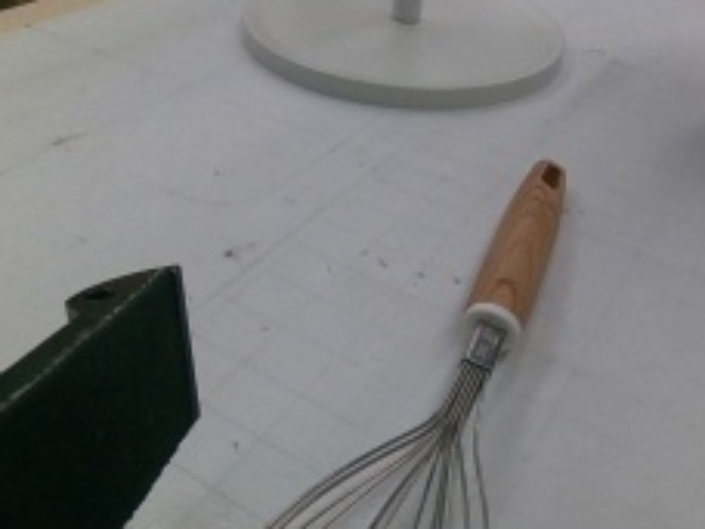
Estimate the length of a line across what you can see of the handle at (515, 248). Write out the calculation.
Real size: about 2.2 cm
Edges: (491, 240), (547, 259)
Size in the image = sqrt((547 - 491)^2 + (259 - 240)^2) = 59 px
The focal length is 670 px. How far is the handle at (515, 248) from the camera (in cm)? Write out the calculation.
Distance from the camera = focal length * real size / size in the image = 670 * 2.2 / 59 = 25.0 cm
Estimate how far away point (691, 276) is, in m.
0.28
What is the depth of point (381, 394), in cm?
21.7
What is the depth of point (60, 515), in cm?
6.3
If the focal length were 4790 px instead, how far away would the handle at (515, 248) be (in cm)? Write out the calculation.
Distance from the camera = focal length * real size / size in the image = 4790 * 2.2 / 59 = 178.6 cm
